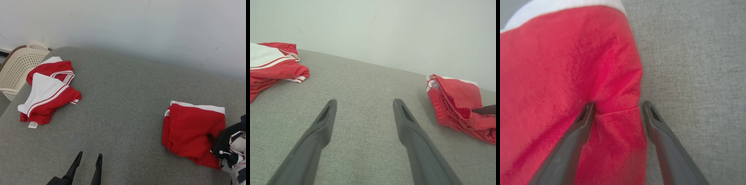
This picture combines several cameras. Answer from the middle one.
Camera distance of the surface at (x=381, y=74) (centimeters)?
41.6

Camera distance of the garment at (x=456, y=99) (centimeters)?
26.7

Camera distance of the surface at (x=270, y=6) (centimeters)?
56.8

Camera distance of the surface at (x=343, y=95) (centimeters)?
29.5

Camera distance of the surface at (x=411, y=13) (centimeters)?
58.1

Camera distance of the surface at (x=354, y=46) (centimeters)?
65.1

